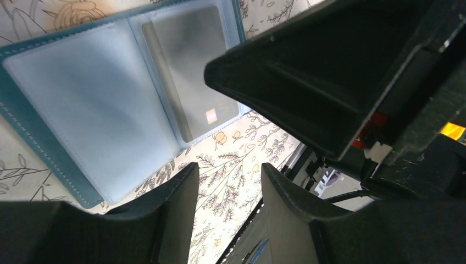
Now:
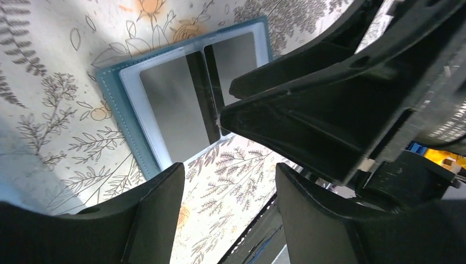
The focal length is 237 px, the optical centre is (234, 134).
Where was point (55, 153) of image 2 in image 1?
out of view
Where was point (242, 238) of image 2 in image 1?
[231, 249]
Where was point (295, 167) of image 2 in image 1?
[285, 162]
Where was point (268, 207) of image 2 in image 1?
[258, 210]
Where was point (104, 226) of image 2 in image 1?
on the gripper
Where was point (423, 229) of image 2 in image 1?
on the gripper
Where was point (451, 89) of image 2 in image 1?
out of view
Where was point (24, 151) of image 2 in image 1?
out of view
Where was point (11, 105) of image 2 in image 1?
out of view
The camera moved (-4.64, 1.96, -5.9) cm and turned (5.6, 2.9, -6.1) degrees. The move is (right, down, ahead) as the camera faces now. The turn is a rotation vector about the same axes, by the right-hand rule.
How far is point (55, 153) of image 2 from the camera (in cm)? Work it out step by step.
In image 1: out of view, so can't triangulate
Depth ≈ 15.7 cm
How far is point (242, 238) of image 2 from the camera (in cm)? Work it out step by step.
In image 1: (231, 249)
Lens distortion: small
With the camera's turn undone = (231, 249) rotated by (-5.6, -2.9, 6.1) degrees = (204, 278)
Parallax in y = 278 − 238 = 40 px
Pixels from centre = 278 − 134 = 144 px
Depth = (focal length × move down − pixels from centre × move ahead) / parallax = (237 × 1.96 − 144 × (-5.9)) / 40 = (464.52 − (-849.6)) / 40 = 1314.12 / 40 = 32.9 cm
